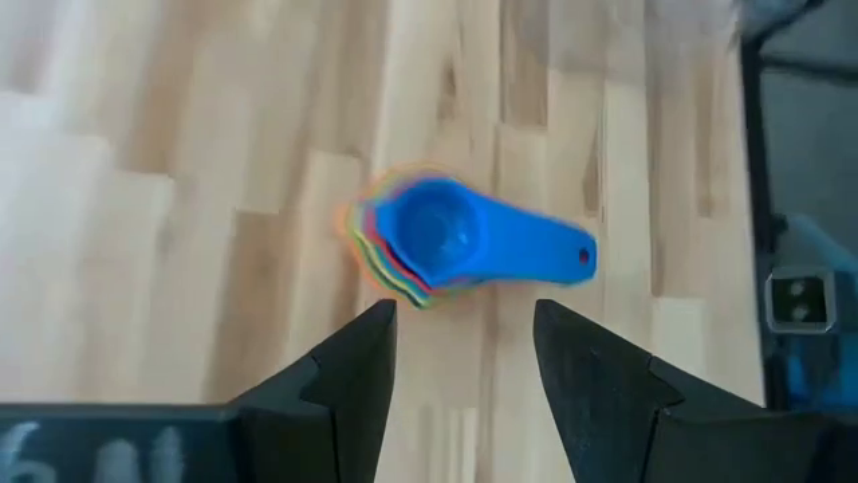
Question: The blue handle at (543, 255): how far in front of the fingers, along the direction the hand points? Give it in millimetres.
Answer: 141 millimetres

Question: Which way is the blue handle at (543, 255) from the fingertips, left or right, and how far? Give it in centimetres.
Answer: 5.5 centimetres to the right

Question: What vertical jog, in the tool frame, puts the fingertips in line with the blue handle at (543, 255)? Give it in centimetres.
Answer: 3.7 centimetres down

